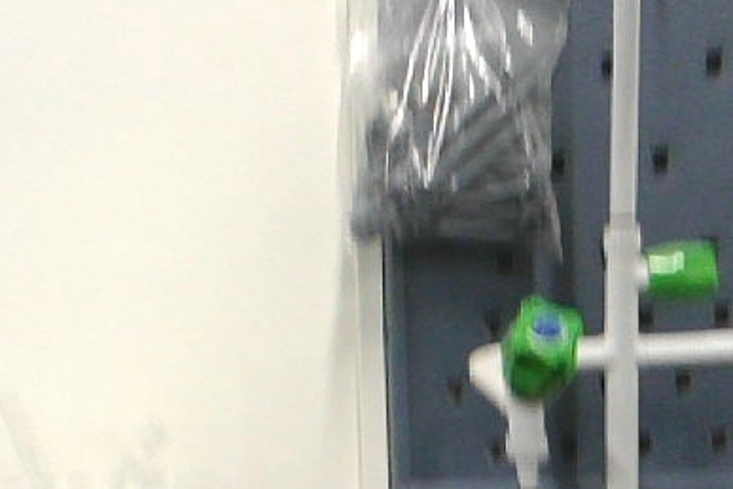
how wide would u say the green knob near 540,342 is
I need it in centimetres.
4.0 centimetres
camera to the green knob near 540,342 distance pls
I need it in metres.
0.512 metres
